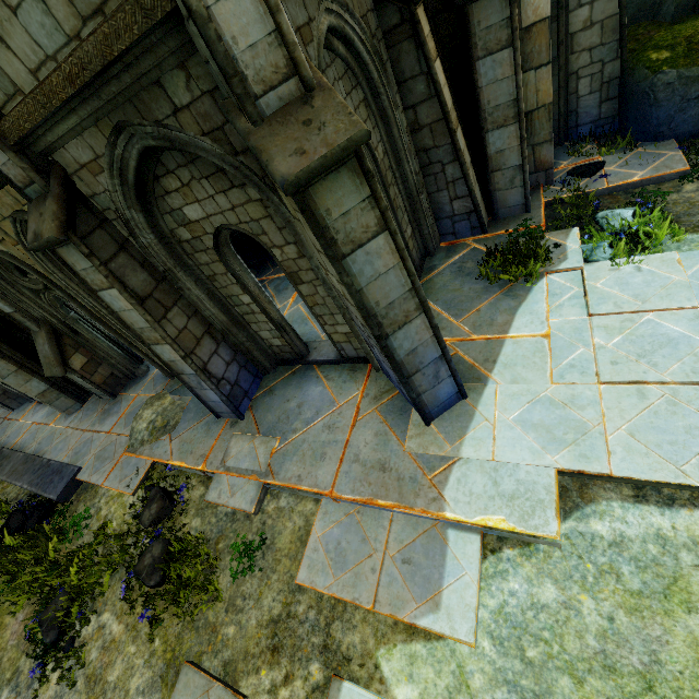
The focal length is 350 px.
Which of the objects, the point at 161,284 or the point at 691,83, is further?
the point at 691,83

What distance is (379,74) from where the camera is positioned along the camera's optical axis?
17.1 feet

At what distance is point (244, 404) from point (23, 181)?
4.39 meters

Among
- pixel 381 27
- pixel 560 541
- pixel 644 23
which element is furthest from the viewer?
pixel 644 23

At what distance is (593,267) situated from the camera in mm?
5477

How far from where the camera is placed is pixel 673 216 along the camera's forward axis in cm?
562

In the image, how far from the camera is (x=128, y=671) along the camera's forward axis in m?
4.80

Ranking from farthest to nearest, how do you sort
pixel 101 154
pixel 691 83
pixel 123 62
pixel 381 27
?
1. pixel 691 83
2. pixel 381 27
3. pixel 101 154
4. pixel 123 62

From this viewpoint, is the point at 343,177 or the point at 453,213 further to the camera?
the point at 453,213

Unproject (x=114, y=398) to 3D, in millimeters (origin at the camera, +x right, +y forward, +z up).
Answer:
(-6171, 9164, -1274)

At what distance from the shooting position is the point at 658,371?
162 inches

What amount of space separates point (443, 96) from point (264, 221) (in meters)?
3.70

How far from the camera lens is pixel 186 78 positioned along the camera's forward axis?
3020 mm

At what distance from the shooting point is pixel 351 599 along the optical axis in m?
4.06

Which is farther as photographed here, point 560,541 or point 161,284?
point 161,284

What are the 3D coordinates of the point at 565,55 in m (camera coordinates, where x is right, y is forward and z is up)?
(4.34, 7.03, 5.92)

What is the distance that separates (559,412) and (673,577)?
1.75 metres

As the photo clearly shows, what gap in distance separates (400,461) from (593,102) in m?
8.63

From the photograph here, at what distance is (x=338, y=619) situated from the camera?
405cm

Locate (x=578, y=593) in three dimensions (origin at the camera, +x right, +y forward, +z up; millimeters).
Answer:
(2197, 3355, -2344)

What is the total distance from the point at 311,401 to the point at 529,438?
3.43 metres

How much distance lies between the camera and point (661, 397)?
3957mm

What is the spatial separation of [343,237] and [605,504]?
3.88 m
